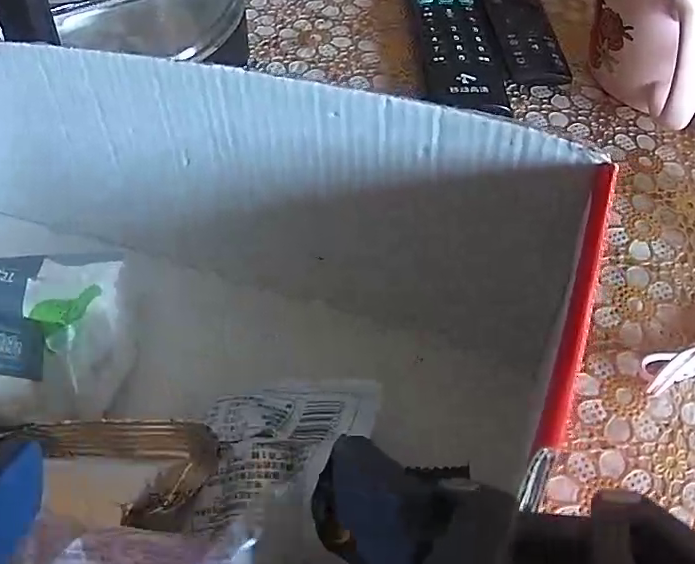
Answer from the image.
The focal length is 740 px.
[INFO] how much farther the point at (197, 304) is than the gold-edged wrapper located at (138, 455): 7.2 centimetres
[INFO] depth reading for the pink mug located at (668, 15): 33.0 centimetres
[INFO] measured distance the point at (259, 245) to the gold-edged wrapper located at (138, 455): 9.8 centimetres
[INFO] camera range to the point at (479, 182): 23.2 centimetres
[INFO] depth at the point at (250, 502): 22.4 centimetres
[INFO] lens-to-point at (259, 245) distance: 29.6 centimetres
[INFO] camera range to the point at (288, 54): 42.1 centimetres
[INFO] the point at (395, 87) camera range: 40.0 centimetres
